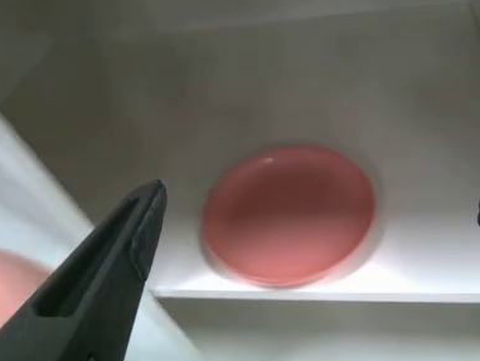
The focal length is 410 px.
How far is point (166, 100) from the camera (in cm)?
55.4
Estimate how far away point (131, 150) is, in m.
0.50
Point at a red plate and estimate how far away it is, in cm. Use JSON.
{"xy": [289, 211], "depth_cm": 39.1}
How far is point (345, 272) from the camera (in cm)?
36.0
